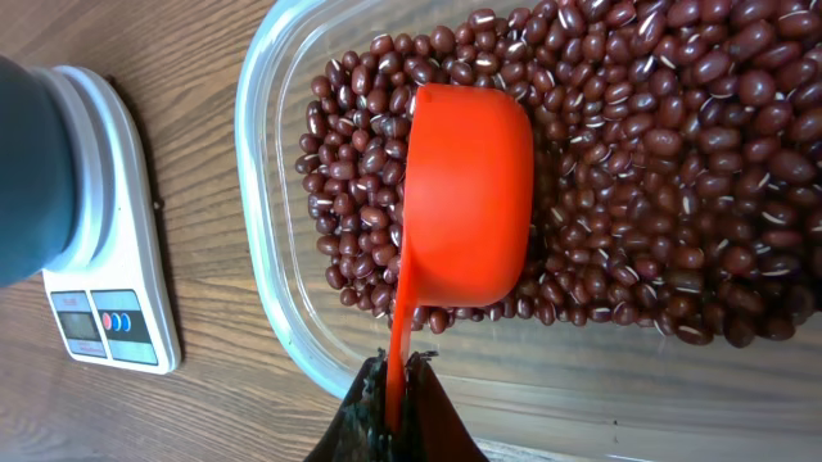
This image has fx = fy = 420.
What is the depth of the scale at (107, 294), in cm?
29.2
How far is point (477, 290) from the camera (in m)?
0.101
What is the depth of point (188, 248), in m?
0.272
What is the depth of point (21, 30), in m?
0.371
